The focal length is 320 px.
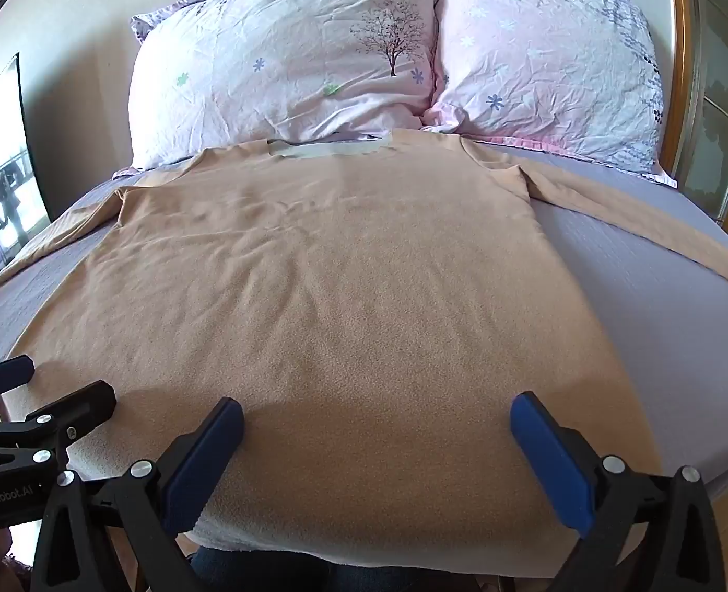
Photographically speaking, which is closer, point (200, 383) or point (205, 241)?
point (200, 383)

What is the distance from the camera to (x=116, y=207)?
292mm

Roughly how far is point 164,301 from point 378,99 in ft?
1.267

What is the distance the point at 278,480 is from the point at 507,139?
0.529 m

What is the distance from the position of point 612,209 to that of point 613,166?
0.931 feet

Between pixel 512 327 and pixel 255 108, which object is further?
pixel 255 108

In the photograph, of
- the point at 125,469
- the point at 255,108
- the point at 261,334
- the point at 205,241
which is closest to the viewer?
the point at 125,469

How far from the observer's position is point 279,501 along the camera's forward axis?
0.090m

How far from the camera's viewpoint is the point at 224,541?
0.087 m

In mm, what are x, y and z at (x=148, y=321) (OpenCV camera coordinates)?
(-128, 14, 159)

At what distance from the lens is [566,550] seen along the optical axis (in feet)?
0.228

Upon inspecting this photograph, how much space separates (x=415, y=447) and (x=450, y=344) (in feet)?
0.170

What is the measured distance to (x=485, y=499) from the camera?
8.6cm

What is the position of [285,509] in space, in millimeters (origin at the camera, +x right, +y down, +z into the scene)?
(-27, 71, 88)

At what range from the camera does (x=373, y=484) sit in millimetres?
94

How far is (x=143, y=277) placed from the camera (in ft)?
0.639

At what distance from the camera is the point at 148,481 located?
0.058m

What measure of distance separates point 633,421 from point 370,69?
0.492 metres

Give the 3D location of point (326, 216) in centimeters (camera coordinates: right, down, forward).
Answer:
(-2.9, -6.0, 23.9)

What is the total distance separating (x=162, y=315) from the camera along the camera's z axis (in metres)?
0.163

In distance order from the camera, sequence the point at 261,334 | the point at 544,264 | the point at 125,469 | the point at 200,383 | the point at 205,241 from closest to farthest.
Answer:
the point at 125,469 < the point at 200,383 < the point at 261,334 < the point at 544,264 < the point at 205,241

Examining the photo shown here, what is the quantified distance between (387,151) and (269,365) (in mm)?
320

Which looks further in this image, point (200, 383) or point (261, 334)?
point (261, 334)
